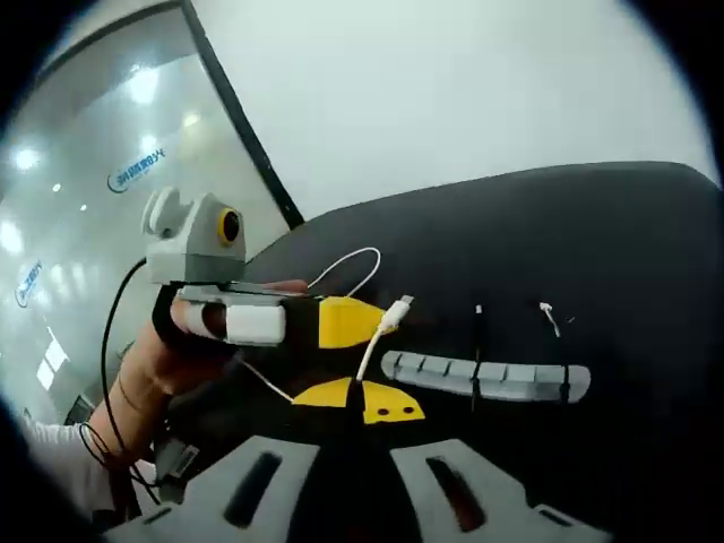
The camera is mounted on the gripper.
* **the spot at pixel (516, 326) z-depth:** 12.5cm
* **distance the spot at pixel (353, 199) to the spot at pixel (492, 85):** 50.2cm
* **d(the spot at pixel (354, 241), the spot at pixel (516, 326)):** 31.3cm
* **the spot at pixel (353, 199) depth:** 69.4cm
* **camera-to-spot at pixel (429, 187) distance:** 50.6cm
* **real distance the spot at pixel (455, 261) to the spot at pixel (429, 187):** 34.7cm
